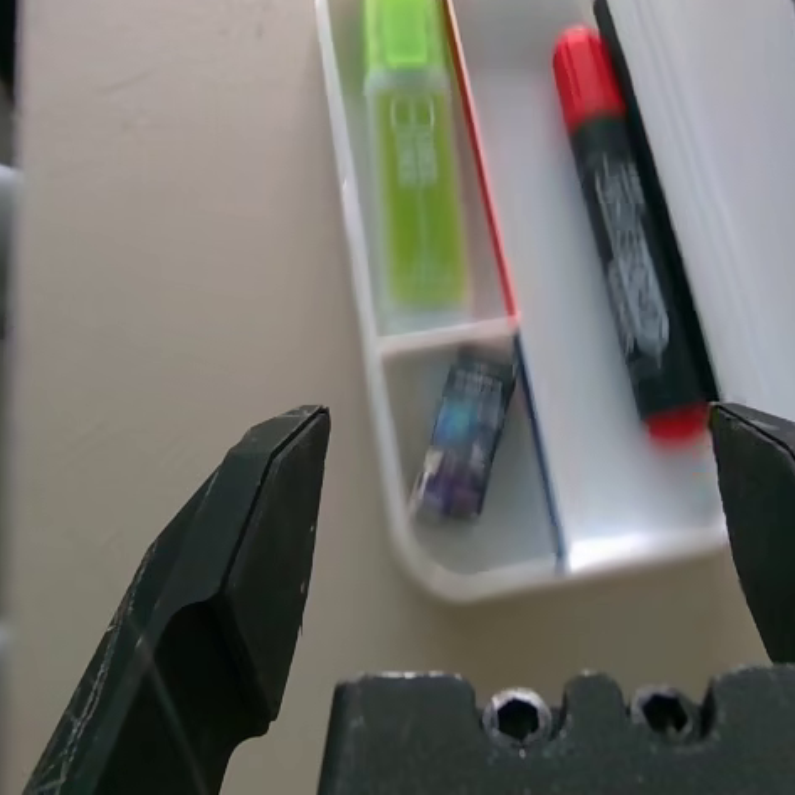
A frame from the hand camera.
### Estimate the tiny dark bluish block's real width, not how big it looks in the image. (in mm)
About 17 millimetres

### Can you measure the lime-green stubby highlighter to the tiny dark bluish block (mm)?
About 73 millimetres

### Figure out the length of the tiny dark bluish block. (in mm)
About 43 millimetres

